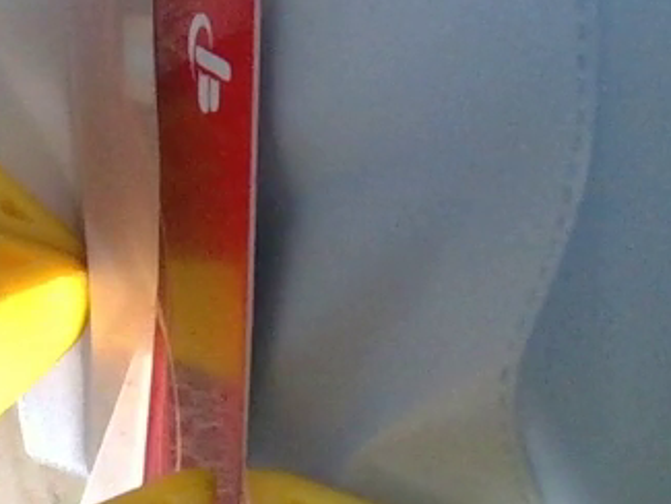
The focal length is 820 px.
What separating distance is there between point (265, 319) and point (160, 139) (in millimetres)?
24

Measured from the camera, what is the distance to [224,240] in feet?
0.294

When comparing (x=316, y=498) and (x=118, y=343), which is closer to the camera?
(x=316, y=498)

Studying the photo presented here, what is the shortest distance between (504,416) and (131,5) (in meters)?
0.068

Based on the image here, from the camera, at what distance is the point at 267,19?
85mm

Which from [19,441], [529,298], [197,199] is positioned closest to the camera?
[529,298]

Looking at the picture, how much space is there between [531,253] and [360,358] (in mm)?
23

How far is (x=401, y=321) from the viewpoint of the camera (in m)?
0.079

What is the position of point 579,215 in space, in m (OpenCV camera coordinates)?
(0.019, -0.003, 0.065)

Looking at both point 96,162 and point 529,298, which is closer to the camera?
point 529,298

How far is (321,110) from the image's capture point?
82 mm

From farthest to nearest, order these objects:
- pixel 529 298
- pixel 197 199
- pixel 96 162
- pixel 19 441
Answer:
1. pixel 19 441
2. pixel 96 162
3. pixel 197 199
4. pixel 529 298

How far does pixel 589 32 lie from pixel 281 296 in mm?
44

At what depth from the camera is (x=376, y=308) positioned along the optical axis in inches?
3.21

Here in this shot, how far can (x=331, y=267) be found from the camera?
0.279 ft

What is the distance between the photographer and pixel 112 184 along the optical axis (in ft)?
0.363

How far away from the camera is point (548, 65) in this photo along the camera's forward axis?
0.065m

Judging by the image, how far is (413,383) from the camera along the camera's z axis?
0.260ft

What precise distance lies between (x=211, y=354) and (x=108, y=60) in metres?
0.044

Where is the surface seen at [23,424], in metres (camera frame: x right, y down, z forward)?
(-0.068, 0.038, 0.172)

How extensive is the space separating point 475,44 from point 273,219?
3.2 cm

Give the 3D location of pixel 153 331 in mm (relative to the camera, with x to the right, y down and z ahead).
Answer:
(-24, 10, 105)

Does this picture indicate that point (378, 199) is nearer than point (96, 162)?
Yes
